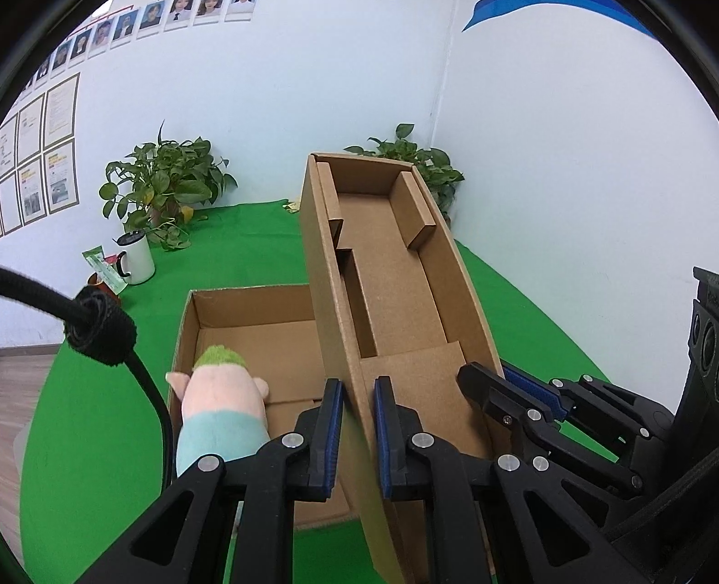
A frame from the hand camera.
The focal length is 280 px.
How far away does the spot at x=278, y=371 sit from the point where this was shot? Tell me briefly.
0.414m from the camera.
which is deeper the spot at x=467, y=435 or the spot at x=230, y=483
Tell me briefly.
The spot at x=467, y=435 is more distant.
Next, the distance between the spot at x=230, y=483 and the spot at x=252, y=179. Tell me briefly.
I'd say 1.211m.
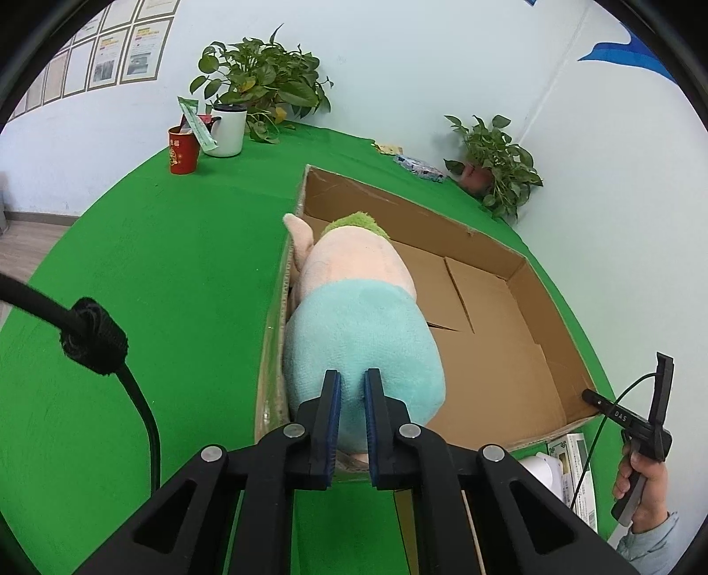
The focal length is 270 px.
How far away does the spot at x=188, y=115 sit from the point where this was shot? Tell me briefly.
0.300m from the camera.
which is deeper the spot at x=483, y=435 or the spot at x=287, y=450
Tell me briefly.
The spot at x=483, y=435 is more distant.
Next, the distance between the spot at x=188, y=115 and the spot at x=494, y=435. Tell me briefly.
I'd say 0.638m.
